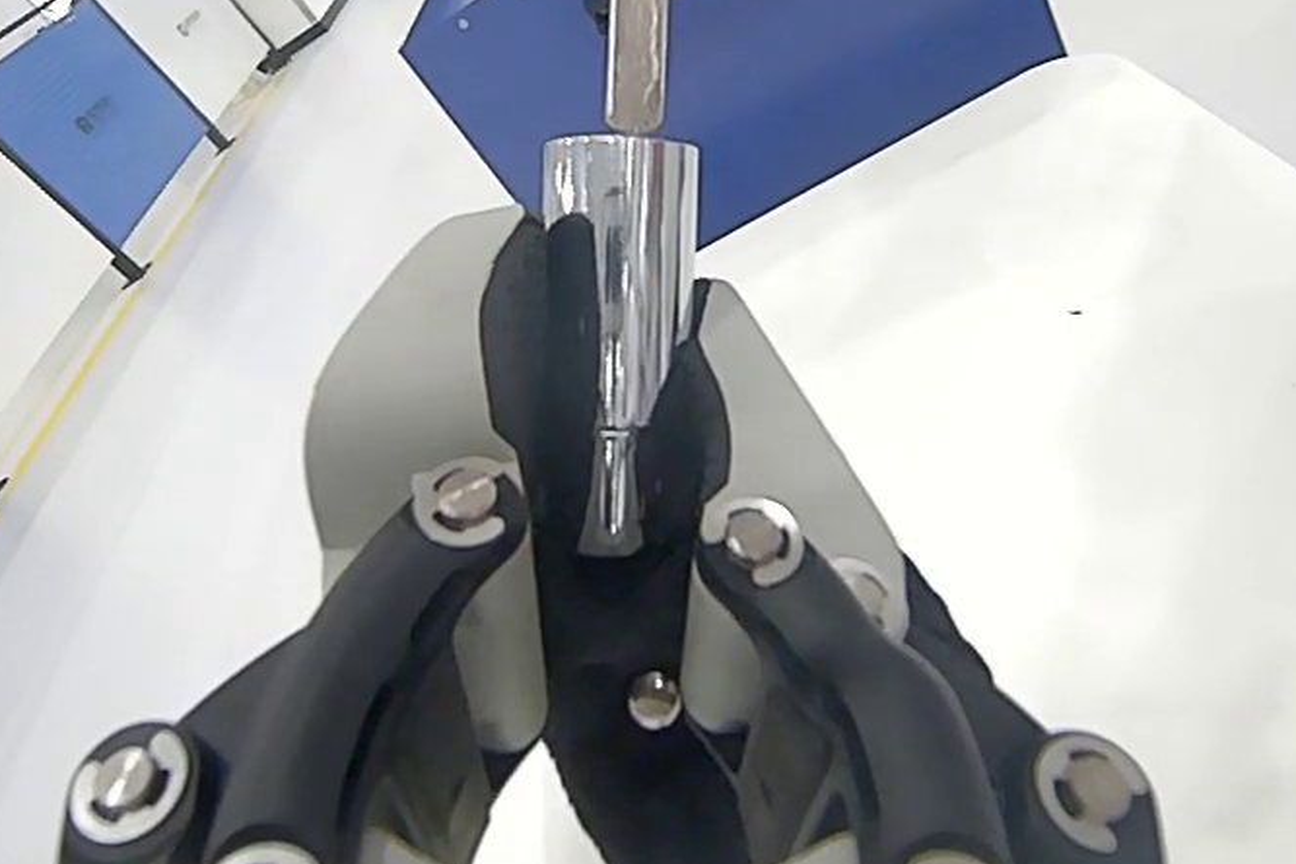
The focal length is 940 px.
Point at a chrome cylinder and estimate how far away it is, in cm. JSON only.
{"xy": [622, 183], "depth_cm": 10.8}
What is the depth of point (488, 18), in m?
0.644
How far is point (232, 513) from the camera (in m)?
2.097
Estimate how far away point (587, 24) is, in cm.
64.4
